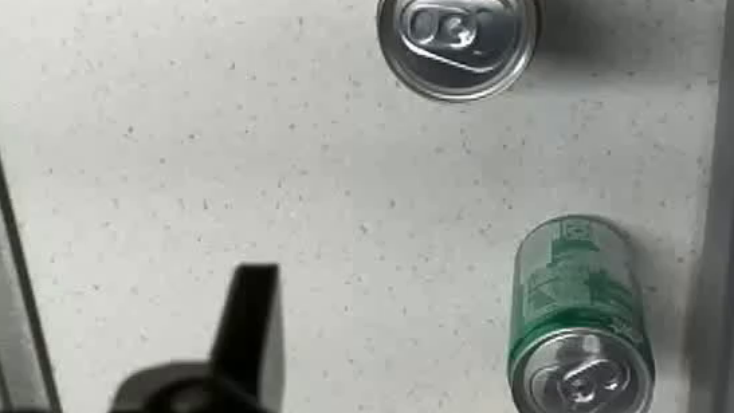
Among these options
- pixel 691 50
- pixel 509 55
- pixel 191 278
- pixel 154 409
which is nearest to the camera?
pixel 154 409

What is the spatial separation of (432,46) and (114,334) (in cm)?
28.5

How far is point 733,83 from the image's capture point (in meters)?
0.411

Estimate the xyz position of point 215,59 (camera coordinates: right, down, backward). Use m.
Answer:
(-0.072, -0.069, -0.460)

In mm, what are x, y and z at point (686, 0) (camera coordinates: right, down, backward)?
(135, -88, -415)

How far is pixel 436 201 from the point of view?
1.547 feet

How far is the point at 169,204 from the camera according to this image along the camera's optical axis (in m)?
0.496

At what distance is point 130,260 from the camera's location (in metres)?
0.514

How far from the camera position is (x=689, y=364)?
19.12 inches

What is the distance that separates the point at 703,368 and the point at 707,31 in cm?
16.0

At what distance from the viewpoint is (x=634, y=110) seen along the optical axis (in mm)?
438

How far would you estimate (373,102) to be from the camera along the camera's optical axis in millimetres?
456

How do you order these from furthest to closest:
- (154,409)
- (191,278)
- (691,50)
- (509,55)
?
1. (191,278)
2. (691,50)
3. (509,55)
4. (154,409)

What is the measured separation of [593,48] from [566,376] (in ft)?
0.477

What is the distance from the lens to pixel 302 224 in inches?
19.25

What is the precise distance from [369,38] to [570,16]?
0.294ft

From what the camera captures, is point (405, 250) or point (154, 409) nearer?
point (154, 409)

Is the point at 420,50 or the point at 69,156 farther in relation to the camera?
the point at 69,156

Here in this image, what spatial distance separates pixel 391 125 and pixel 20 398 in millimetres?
276

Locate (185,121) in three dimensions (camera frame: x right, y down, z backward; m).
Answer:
(-0.088, -0.042, -0.476)

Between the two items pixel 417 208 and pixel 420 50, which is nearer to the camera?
pixel 420 50

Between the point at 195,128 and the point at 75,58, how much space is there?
6.6 centimetres

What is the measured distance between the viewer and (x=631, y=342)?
1.220 ft
